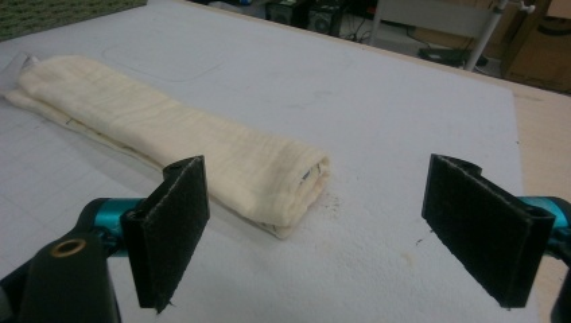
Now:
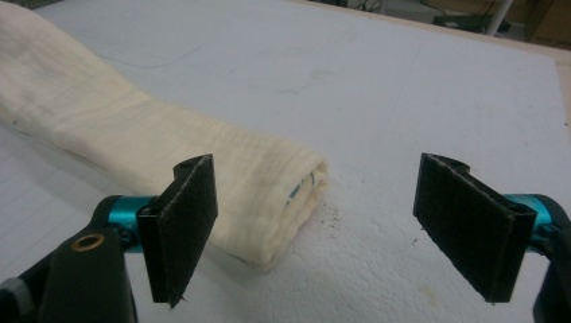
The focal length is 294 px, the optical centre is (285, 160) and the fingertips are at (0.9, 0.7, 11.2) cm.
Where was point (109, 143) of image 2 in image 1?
[158, 137]
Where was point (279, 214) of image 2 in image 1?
[295, 190]
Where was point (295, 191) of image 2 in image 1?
[306, 175]
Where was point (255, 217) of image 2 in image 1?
[276, 193]
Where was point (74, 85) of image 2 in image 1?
[120, 93]
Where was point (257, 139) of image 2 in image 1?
[274, 139]
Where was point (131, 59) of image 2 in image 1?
[159, 73]
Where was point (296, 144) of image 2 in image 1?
[306, 143]
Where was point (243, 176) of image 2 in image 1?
[263, 166]
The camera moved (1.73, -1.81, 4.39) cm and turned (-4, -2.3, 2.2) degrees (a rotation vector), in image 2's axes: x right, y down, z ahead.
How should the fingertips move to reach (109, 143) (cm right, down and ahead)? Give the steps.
In image 1: (158, 137)
Lens distortion: small
Without the rotation = (158, 137) rotated by (4, 2.3, -2.2) degrees = (170, 121)
Shift in x = 170 − 109 = 61 px
Pixels from centre = 170 − 285 = -115 px
Depth = (focal length × move right − pixels from centre × move ahead) ÷ shift = (294 × 1.73 − (-115) × 4.39) ÷ 61 = (508.62 − (-504.85)) ÷ 61 = 1013.47 ÷ 61 = 16.6 cm
Right of the camera = (x − centre x) × depth ÷ focal length = (109 − 285) × 16.6 ÷ 294 = -9.9 cm
Down from the camera = (y − centre y) × depth ÷ focal length = (143 − 160) × 16.6 ÷ 294 = -1.0 cm
From the fingertips = (right, down, depth) − fingertips = (-9.9, -1.0, 16.6) − (0.9, 0.7, 11.2) = (-10.8, -1.7, 5.4) cm
If I closed now, would that point be between the fingertips? no
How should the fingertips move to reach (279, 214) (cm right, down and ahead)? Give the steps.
In image 1: (295, 190)
Lens distortion: small
Without the rotation = (295, 190) rotated by (4, 2.3, -2.2) degrees = (308, 169)
Shift in y = 169 − 214 = -45 px
Pixels from centre = 169 − 160 = 9 px
Depth = (focal length × move down − pixels from centre × move ahead) ÷ shift = (294 × (-1.81) − 9 × 4.39) ÷ (-45) = (-532.14 − 39.51) ÷ (-45) = -571.65 ÷ (-45) = 12.7 cm
Right of the camera = (x − centre x) × depth ÷ focal length = (279 − 285) × 12.7 ÷ 294 = -0.3 cm
Down from the camera = (y − centre y) × depth ÷ focal length = (214 − 160) × 12.7 ÷ 294 = 2.3 cm
From the fingertips = (right, down, depth) − fingertips = (-0.3, 2.3, 12.7) − (0.9, 0.7, 11.2) = (-1.2, 1.6, 1.5) cm
If I closed now, would that point be between the fingertips? no
